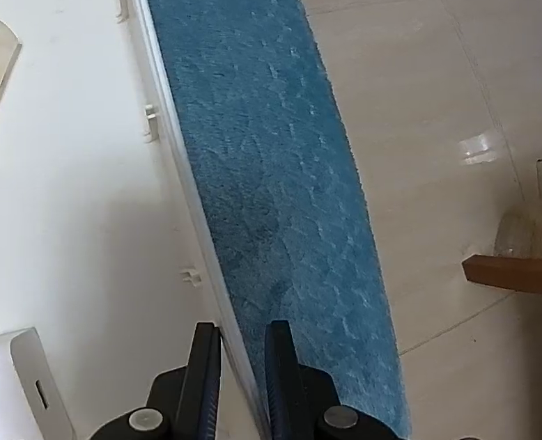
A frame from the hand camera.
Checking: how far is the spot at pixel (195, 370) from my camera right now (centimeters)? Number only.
9
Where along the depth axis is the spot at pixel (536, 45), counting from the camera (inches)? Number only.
40
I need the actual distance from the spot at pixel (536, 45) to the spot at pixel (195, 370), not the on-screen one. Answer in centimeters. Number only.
135
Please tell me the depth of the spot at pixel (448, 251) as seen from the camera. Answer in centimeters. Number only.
92
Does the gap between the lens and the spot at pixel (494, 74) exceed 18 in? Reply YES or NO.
YES
